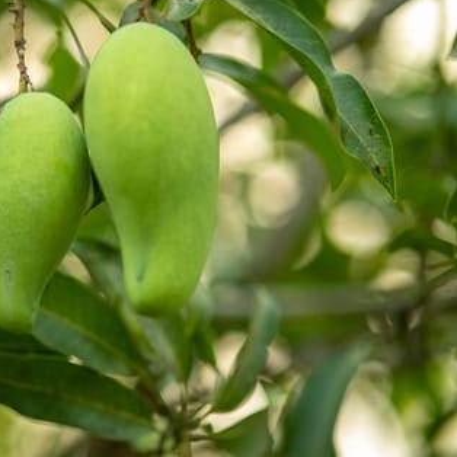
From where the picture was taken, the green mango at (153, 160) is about 949 mm away.
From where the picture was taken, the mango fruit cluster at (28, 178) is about 970 mm away.
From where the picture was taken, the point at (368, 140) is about 1075 mm away.
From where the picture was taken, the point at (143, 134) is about 952 mm away.
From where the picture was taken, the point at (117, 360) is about 1361 mm away.
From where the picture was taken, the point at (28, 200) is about 966 mm away.
